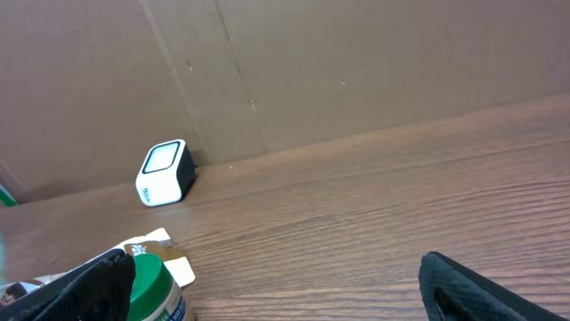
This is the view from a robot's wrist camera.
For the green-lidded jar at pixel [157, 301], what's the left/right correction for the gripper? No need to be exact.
4 inches to the left, roughly.
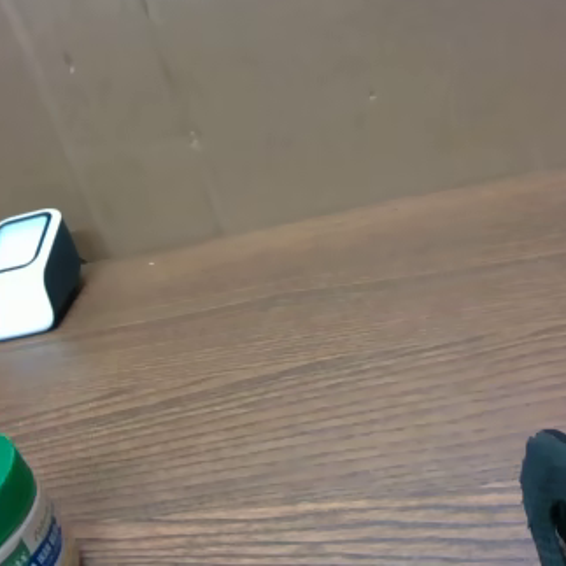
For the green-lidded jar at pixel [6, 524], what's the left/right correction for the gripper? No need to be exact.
4 inches to the left, roughly.
